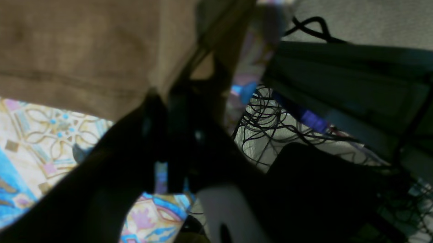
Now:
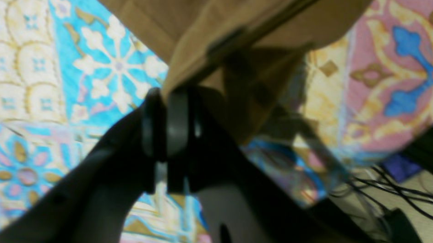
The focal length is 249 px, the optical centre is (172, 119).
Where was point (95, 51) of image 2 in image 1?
out of view
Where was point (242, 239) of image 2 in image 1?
on the gripper
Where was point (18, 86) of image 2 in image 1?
out of view
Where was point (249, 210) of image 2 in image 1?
on the gripper
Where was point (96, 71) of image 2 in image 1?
out of view
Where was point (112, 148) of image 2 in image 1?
on the gripper
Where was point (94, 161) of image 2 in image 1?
on the gripper
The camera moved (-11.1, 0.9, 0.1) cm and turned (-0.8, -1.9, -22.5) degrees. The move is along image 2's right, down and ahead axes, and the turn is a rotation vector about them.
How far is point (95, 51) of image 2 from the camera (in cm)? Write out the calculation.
Same point in image 1: out of view, so can't triangulate
Estimated depth ≈ 16.7 cm
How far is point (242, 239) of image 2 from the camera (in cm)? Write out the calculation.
Same point in image 1: it moves with the camera, so can't triangulate
Estimated depth ≈ 6.6 cm
